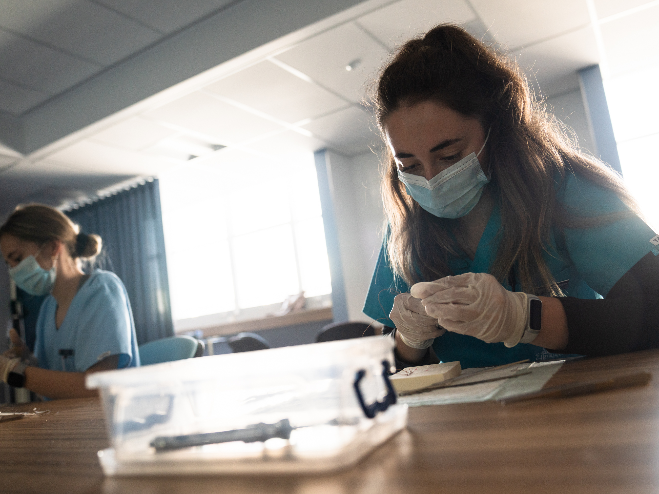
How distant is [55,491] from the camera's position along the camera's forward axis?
1.32ft

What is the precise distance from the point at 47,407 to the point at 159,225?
13.7 feet

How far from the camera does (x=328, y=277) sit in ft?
18.4

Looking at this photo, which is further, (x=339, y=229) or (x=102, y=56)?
(x=339, y=229)

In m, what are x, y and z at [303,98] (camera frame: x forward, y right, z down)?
(3.86, -0.20, -1.15)

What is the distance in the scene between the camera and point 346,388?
380mm

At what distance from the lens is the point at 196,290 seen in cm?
656

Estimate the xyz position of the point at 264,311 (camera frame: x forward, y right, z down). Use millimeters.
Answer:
(5989, -782, 785)

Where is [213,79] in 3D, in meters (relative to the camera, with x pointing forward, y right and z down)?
(3.41, -0.80, -1.15)

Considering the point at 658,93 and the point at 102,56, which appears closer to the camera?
the point at 102,56

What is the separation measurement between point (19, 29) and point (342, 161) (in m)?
3.12

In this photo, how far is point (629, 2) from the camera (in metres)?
2.99

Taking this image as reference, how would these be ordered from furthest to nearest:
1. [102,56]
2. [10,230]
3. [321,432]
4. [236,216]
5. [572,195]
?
[236,216], [102,56], [10,230], [572,195], [321,432]

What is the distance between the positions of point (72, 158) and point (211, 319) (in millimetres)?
2676

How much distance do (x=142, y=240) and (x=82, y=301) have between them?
11.3ft

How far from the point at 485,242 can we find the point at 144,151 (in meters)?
4.06

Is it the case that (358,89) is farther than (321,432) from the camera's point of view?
Yes

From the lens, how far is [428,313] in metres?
0.82

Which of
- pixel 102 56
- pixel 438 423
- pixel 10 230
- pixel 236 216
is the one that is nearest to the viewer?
pixel 438 423

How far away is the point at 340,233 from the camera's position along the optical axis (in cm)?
509

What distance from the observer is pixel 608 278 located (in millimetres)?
971

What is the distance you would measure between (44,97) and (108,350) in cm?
291

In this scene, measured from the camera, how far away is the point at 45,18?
290cm
